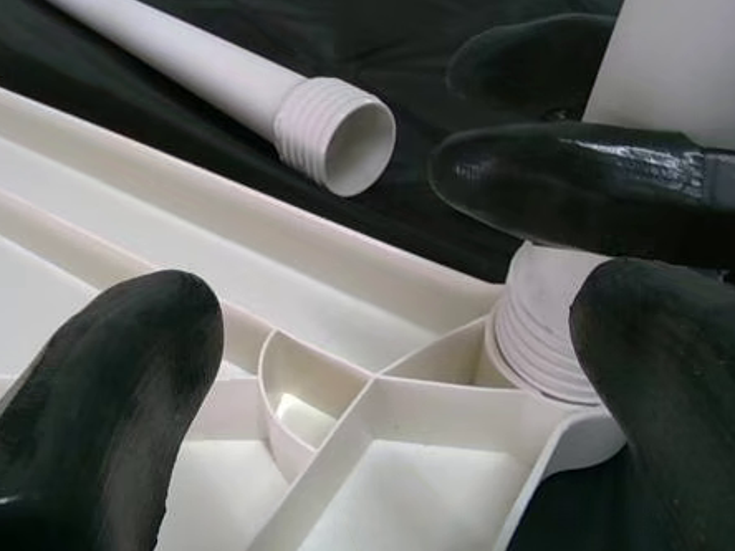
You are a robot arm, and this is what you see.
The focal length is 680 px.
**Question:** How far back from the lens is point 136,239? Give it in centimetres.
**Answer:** About 27.1 cm from the camera.

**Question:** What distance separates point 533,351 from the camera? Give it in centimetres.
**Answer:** About 18.6 cm from the camera.

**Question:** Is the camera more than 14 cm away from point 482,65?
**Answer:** yep

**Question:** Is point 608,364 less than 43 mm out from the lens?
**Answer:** nope

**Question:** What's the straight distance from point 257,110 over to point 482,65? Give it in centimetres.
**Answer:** About 18.1 cm.

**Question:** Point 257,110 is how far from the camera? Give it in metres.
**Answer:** It's roughly 0.344 m from the lens.

